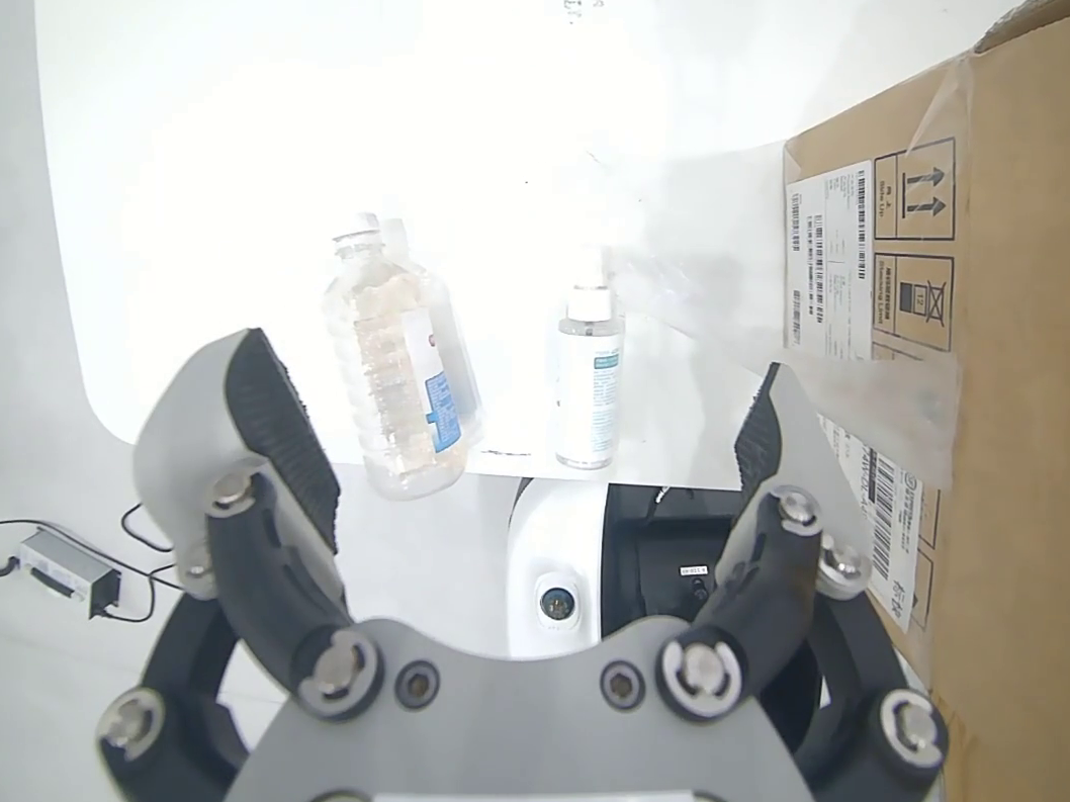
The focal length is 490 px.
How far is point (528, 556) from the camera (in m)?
0.705
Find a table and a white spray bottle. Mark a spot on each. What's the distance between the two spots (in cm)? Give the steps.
Table: pixel (402, 8), depth ~ 30.4 cm
White spray bottle: pixel (591, 381), depth ~ 30.0 cm
Difference in the image plane ~ 26.8 cm
Depth difference = 30.4 - 30.0 = 0.4 cm
Distance = sqrt(difference in the image plane**2 + depth difference**2) = sqrt(26.8**2 + 0.4**2) = 26.8 cm
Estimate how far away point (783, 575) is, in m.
0.073
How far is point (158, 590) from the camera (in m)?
1.250
